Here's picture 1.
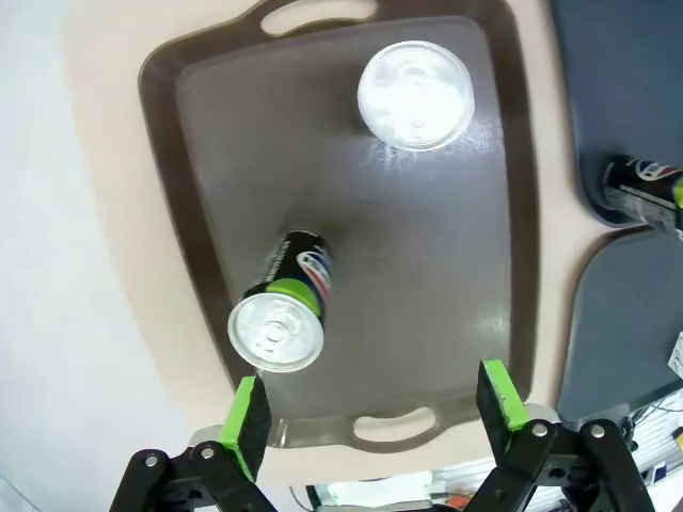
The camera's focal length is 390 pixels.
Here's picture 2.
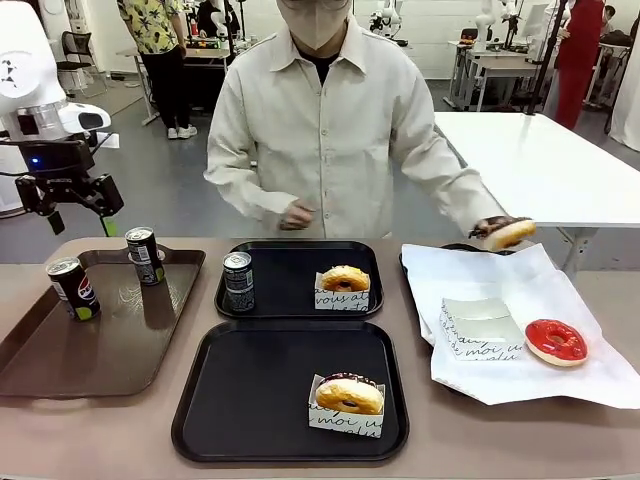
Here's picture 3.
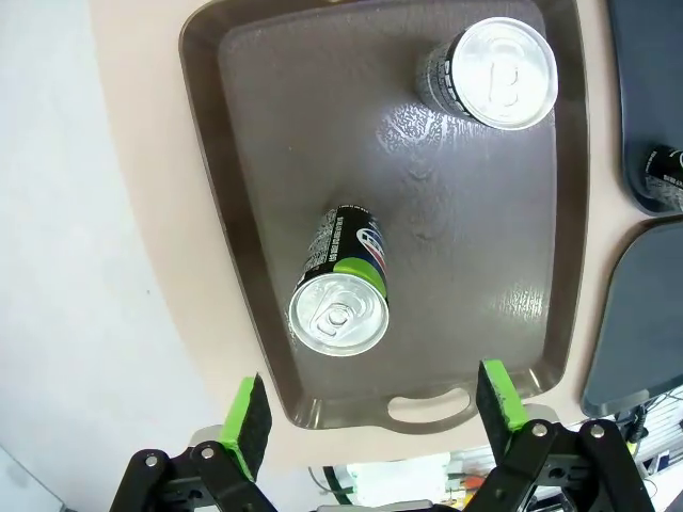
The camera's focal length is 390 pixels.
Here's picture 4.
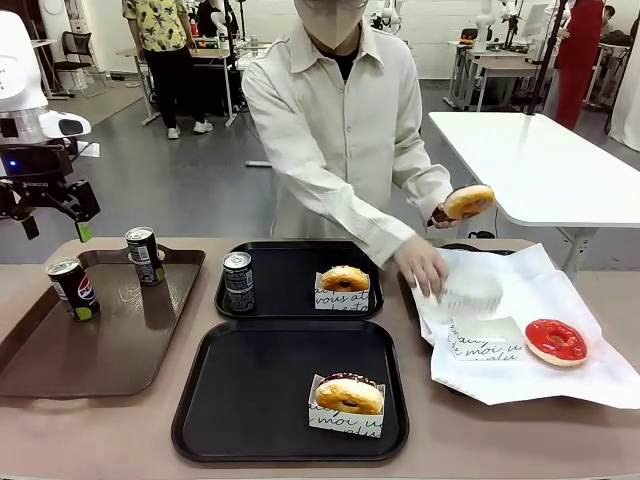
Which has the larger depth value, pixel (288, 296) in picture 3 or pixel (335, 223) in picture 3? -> pixel (288, 296) in picture 3
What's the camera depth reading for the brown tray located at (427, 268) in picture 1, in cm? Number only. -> 32
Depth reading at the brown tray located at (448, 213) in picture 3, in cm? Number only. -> 29
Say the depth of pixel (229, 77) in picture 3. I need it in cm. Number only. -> 25
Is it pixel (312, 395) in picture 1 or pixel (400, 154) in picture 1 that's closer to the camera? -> pixel (400, 154) in picture 1
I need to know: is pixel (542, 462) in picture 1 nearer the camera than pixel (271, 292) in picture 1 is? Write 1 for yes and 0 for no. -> 1
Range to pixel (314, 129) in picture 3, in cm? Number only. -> 27
